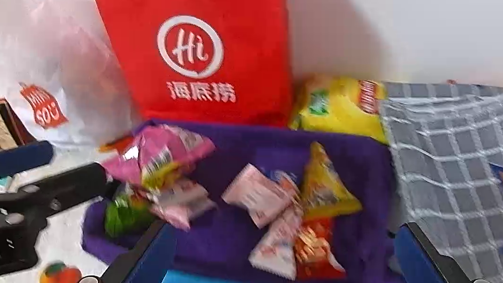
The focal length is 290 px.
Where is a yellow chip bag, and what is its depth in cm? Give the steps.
Pixel: (325, 197)
Edge pixels: (323, 148), (333, 216)
Span in pixels = sqrt((333 - 323)**2 + (216 - 148)**2) = 69 px
Physical span ~ 7.9 cm
Distance from the camera = focal length * physical span / span in pixels = 290 * 7.9 / 69 = 33.2 cm
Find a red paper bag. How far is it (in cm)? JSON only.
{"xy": [194, 15], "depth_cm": 28.1}
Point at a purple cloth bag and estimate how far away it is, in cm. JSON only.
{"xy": [217, 246], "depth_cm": 30.4}
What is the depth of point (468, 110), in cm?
36.5
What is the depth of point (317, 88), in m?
0.417
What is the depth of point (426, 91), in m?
0.389
